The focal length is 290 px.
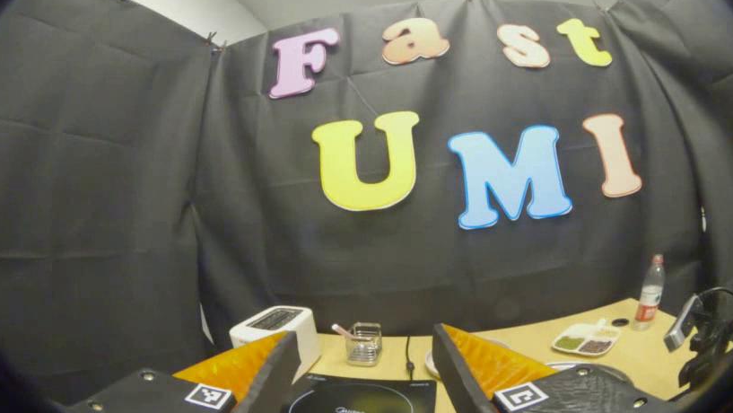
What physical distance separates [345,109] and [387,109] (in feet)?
0.471

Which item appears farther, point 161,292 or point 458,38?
point 458,38

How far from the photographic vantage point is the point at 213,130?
1.020 meters

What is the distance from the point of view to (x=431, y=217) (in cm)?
83.3

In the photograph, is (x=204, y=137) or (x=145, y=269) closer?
(x=145, y=269)

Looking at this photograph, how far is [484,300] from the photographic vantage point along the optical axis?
0.768 metres

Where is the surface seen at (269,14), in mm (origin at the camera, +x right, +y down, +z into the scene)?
(-996, -2180, 2164)

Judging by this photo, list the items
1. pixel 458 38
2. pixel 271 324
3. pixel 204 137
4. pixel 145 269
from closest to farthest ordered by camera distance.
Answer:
pixel 271 324 → pixel 145 269 → pixel 458 38 → pixel 204 137

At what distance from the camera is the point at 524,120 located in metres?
0.791

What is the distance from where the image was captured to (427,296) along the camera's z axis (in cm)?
81.8

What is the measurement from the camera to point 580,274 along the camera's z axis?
27.16 inches

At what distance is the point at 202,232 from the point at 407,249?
2.480 feet

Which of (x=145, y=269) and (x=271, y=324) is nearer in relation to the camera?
(x=271, y=324)

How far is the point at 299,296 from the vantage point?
0.897 m

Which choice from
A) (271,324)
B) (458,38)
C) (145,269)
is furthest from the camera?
(458,38)

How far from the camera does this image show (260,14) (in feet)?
7.050

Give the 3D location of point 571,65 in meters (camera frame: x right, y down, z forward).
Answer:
(0.793, -0.593, 0.759)

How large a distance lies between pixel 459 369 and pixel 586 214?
89.2 cm

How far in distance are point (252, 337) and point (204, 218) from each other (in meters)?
0.652

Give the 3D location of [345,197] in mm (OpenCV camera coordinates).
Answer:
(-64, -32, 881)

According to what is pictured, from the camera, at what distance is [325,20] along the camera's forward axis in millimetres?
1056

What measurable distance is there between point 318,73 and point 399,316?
102.5cm

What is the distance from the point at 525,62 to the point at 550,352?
1056 mm
